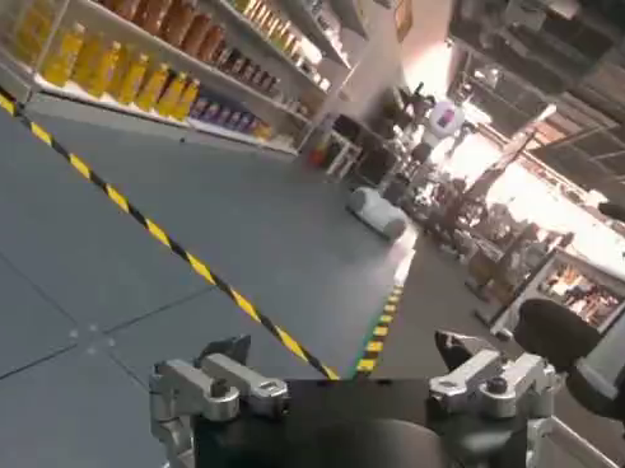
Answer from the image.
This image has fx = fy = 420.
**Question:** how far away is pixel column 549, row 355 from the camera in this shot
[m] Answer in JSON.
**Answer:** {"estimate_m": 0.75}

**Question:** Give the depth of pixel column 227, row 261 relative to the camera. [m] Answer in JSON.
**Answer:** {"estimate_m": 1.33}

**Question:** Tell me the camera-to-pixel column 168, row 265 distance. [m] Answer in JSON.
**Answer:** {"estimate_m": 1.11}

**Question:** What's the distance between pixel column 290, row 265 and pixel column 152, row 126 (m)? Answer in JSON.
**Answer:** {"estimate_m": 0.99}

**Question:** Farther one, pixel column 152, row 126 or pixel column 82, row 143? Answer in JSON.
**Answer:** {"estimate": "pixel column 152, row 126"}

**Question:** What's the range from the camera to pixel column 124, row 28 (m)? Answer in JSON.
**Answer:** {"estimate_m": 1.65}

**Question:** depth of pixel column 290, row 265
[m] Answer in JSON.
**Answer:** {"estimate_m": 1.64}

